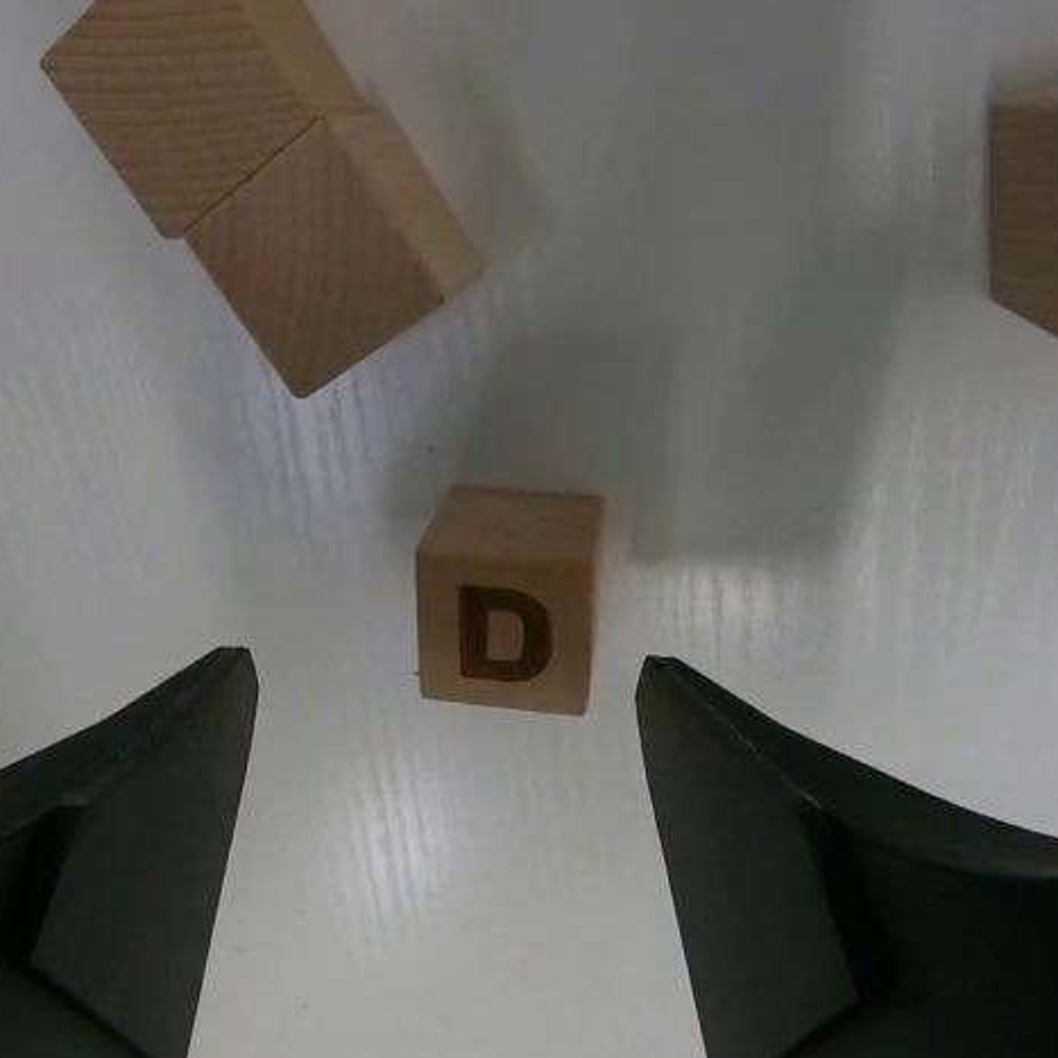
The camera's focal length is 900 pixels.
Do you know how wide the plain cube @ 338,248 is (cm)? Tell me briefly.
Just about 3.8 cm.
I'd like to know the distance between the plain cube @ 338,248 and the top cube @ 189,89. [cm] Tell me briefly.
I get 2.9 cm.
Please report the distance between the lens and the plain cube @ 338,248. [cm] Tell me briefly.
12.6 cm.
